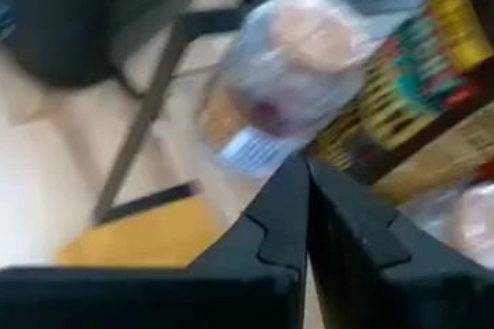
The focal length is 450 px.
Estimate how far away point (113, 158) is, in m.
0.301
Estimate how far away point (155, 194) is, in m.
0.298
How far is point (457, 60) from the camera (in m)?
0.111
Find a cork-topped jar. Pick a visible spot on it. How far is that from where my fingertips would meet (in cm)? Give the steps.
Where the fingertips would meet: at (302, 177), depth ≈ 10.9 cm
Cork-topped jar: at (286, 78), depth ≈ 12.6 cm
Ahead = object depth − fingertip depth = 12.6 − 10.9 = 1.7 cm
Right of the fingertips ≈ -0.3 cm
Down from the fingertips ≈ -2.5 cm
Distance = √(ahead² + right² + down²) = √(1.7² + (-0.3)² + (-2.5)²) = 3.0 cm
